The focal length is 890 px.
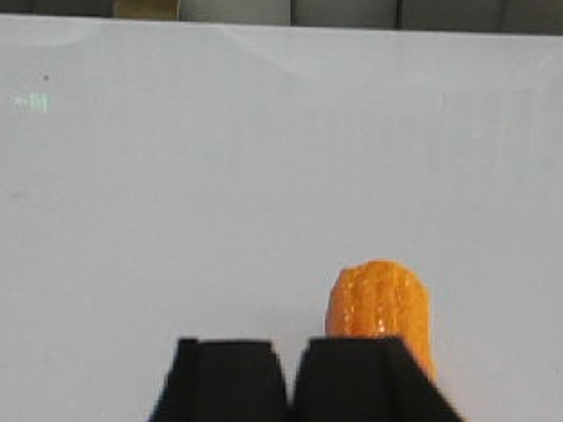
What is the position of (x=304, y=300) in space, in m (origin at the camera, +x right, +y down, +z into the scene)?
(0.012, 0.047, 0.469)

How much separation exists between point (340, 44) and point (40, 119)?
312mm

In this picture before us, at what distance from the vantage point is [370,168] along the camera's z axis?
611 millimetres

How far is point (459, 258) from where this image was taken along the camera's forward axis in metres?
0.506

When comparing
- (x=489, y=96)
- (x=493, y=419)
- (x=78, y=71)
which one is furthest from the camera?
(x=78, y=71)

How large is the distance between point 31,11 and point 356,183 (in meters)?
0.736

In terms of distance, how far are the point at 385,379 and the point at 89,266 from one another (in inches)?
15.90

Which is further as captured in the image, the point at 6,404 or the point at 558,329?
the point at 558,329

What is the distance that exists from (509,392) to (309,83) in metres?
0.410

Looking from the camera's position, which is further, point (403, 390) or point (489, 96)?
point (489, 96)

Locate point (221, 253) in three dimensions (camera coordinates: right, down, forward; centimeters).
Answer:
(-3.5, 2.4, 50.9)

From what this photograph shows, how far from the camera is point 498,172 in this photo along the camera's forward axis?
606 mm

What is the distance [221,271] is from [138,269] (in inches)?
1.82

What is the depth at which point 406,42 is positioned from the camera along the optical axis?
86.3cm

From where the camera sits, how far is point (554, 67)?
80.1 centimetres

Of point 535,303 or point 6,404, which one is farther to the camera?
point 535,303

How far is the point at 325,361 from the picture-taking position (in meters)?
0.114

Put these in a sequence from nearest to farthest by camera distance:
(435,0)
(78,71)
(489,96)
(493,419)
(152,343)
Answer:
1. (493,419)
2. (152,343)
3. (489,96)
4. (78,71)
5. (435,0)

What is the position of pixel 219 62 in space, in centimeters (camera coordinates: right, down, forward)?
(-5.7, -13.7, 80.8)

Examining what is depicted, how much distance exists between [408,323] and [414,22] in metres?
0.716

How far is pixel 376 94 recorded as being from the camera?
29.11 inches

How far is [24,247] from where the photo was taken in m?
0.514

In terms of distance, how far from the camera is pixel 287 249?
0.513 meters
